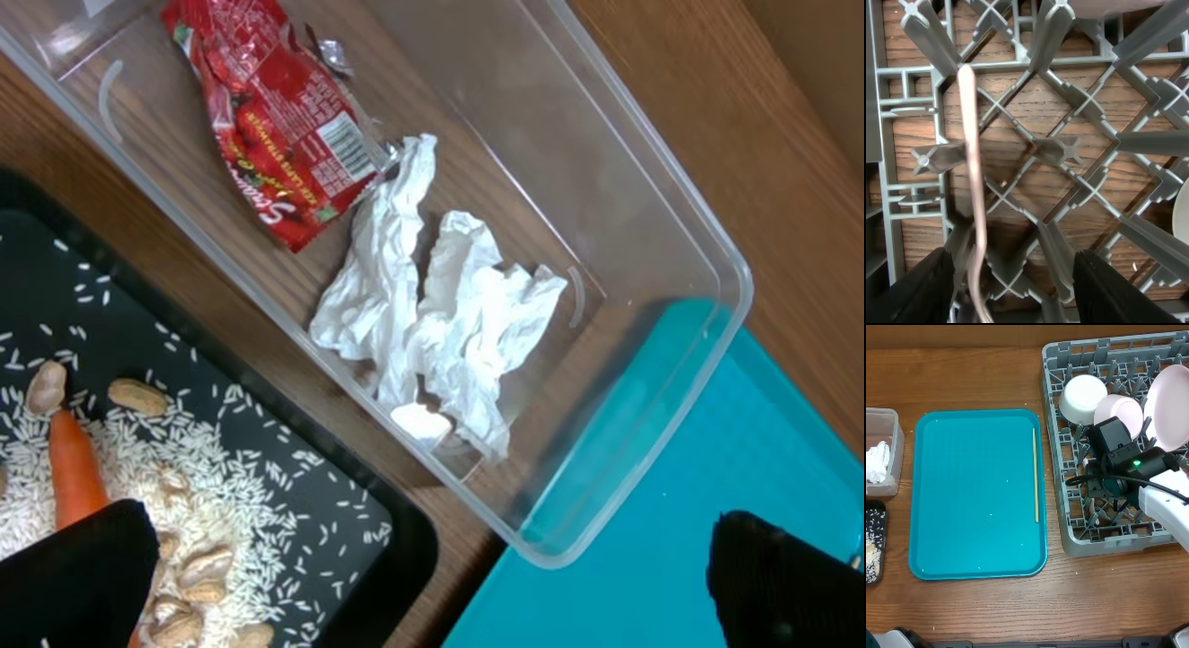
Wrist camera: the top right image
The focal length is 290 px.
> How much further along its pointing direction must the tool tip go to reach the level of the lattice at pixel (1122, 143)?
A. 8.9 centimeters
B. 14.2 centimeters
A.
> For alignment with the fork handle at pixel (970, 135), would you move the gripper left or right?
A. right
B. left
B.
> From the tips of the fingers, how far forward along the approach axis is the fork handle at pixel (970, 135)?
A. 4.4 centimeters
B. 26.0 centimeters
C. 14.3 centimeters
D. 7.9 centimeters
D.
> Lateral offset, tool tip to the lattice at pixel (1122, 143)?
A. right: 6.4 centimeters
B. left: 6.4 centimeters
A.
